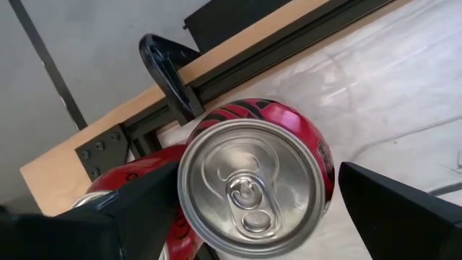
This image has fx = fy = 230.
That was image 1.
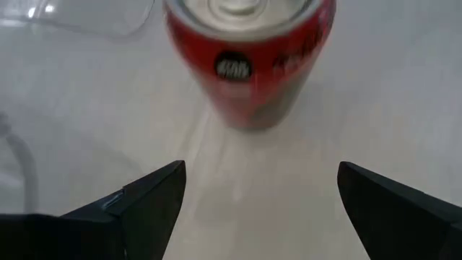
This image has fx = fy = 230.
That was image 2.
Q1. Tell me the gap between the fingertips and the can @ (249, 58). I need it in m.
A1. 0.054m

